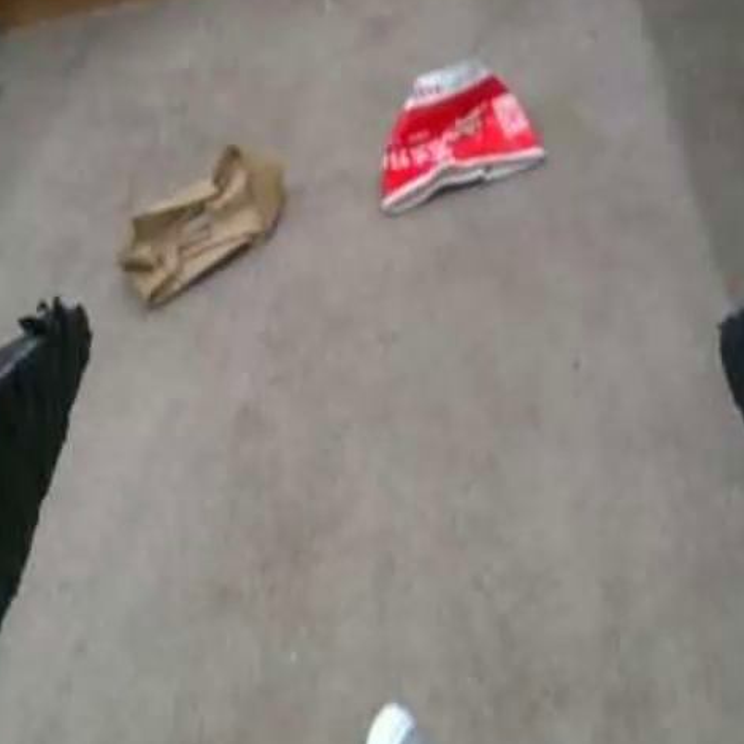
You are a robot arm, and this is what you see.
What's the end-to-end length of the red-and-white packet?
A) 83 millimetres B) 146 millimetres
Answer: B
